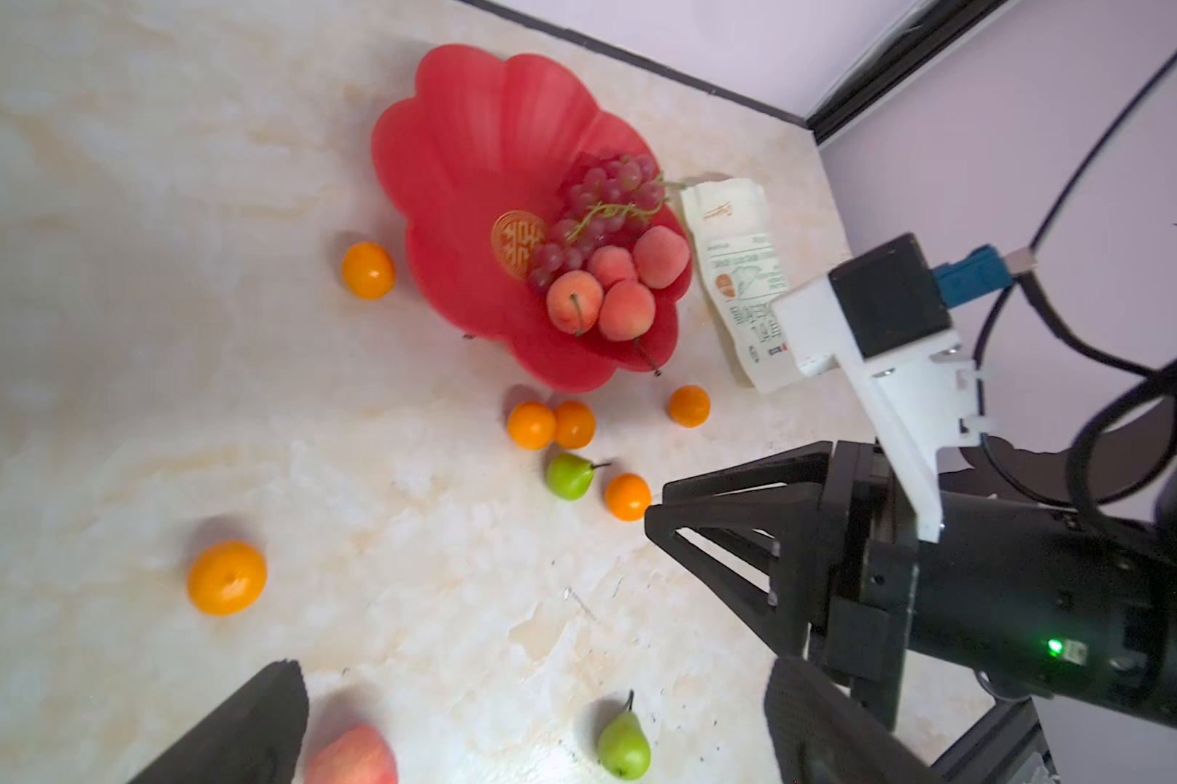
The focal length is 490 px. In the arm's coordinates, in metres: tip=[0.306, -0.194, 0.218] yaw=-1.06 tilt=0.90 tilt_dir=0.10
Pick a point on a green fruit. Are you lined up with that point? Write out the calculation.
Green fruit: at (623, 750)
Where the gripper would land if lowered vertically: (354, 633)
Offset right in the picture ≈ 0.162 m
Offset up in the picture ≈ -0.065 m
Picture right, in the arm's axes = (cos(yaw), sin(yaw)) = (cos(-1.06), sin(-1.06)) = (0.489, -0.872)
Picture up, in the arm's axes = (-sin(yaw), cos(yaw)) = (0.872, 0.489)
Move = offset right × picture right + offset up × picture up = 0.162 × (0.489, -0.872) + (-0.065) × (0.872, 0.489) = (0.023, -0.173) m
New position = tip + move = (0.306, -0.194) + (0.023, -0.173) = (0.329, -0.367) m
Length of the move = √(0.023² + (-0.173)²) = 0.175 m
Lined up (within 0.02 m)? 0.175 ≥ 0.02, so no
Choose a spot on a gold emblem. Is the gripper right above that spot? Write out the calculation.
Gold emblem: at (517, 234)
Where the gripper would land if lowered vertically: (354, 633)
Offset right in the picture ≈ 0.092 m
Offset up in the picture ≈ 0.271 m
Picture right, in the arm's axes = (cos(yaw), sin(yaw)) = (cos(-1.06), sin(-1.06)) = (0.489, -0.872)
Picture up, in the arm's axes = (-sin(yaw), cos(yaw)) = (0.872, 0.489)
Move = offset right × picture right + offset up × picture up = 0.092 × (0.489, -0.872) + 0.271 × (0.872, 0.489) = (0.281, 0.052) m
New position = tip + move = (0.306, -0.194) + (0.281, 0.052) = (0.587, -0.142) m
Length of the move = √(0.281² + 0.052²) = 0.286 m
Lined up (within 0.02 m)? 0.286 ≥ 0.02, so no
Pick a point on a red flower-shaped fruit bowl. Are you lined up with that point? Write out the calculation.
Red flower-shaped fruit bowl: at (478, 146)
Where the gripper would land if lowered vertically: (354, 633)
Offset right in the picture ≈ 0.051 m
Offset up in the picture ≈ 0.324 m
Picture right, in the arm's axes = (cos(yaw), sin(yaw)) = (cos(-1.06), sin(-1.06)) = (0.489, -0.872)
Picture up, in the arm's axes = (-sin(yaw), cos(yaw)) = (0.872, 0.489)
Move = offset right × picture right + offset up × picture up = 0.051 × (0.489, -0.872) + 0.324 × (0.872, 0.489) = (0.307, 0.114) m
New position = tip + move = (0.306, -0.194) + (0.307, 0.114) = (0.613, -0.080) m
Length of the move = √(0.307² + 0.114²) = 0.327 m
Lined up (within 0.02 m)? 0.327 ≥ 0.02, so no
